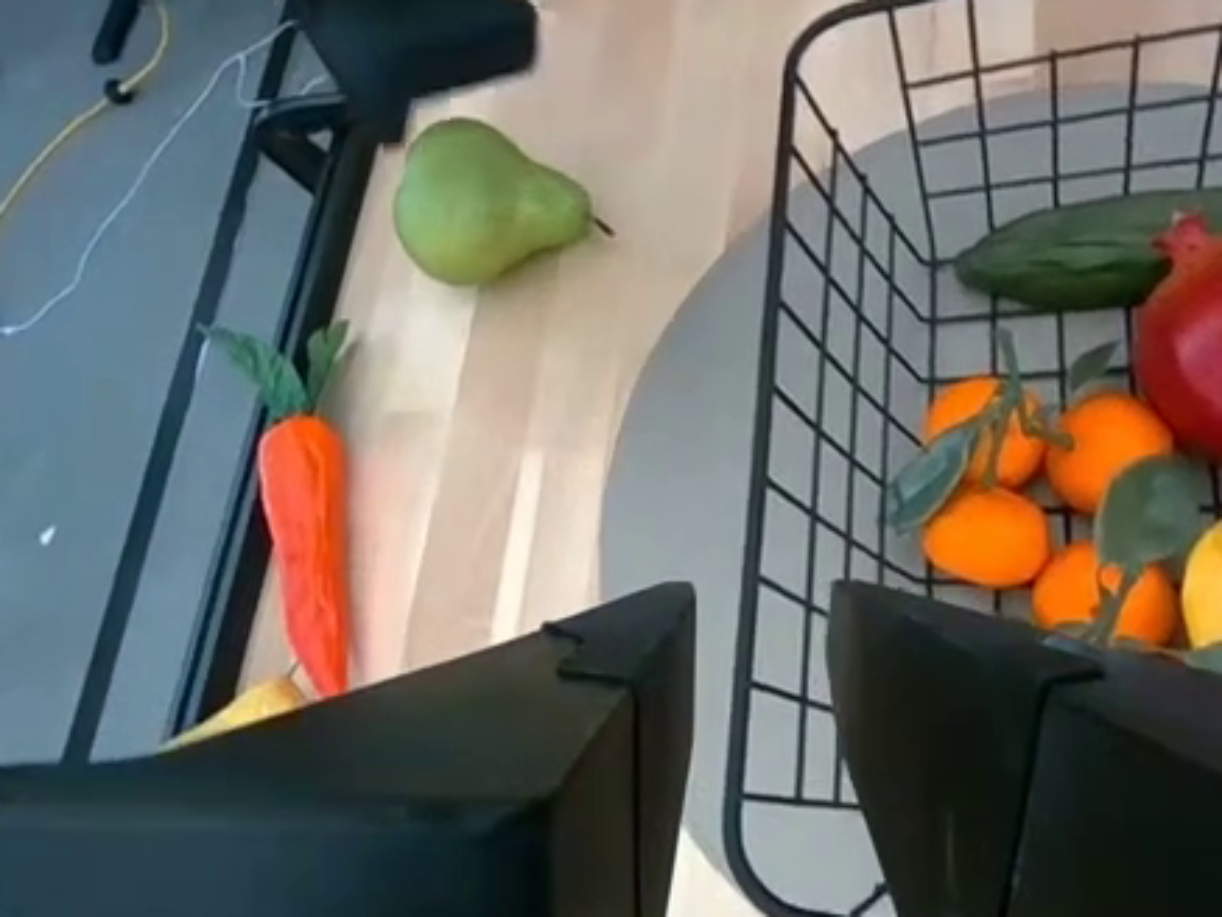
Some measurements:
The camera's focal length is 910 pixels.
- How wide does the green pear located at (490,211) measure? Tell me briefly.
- Roughly 78 mm.
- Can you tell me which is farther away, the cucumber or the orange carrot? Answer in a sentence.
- The more distant is the orange carrot.
